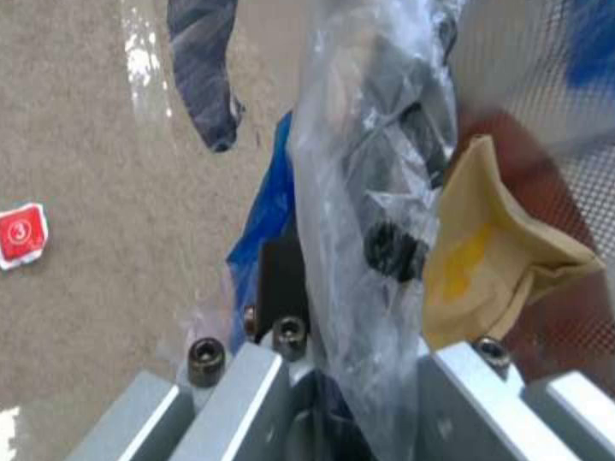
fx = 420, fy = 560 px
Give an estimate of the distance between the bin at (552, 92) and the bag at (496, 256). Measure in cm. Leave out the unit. 6
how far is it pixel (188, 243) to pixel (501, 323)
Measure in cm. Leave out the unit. 34
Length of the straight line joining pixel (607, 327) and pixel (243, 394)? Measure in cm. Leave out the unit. 19
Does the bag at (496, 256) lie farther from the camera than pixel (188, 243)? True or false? false
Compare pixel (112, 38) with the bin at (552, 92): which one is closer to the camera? bin at (552, 92)
